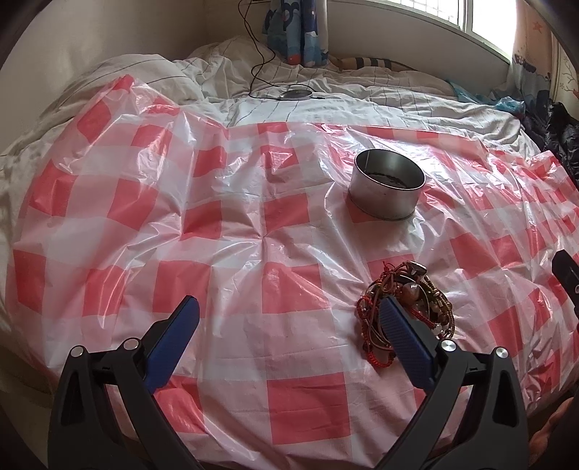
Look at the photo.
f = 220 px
Check whether the checked plastic sheet at (231, 224) lies at a greater depth than the surface at (389, 144). no
Is there a metal tin in view? yes
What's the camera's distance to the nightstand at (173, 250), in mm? no nightstand visible
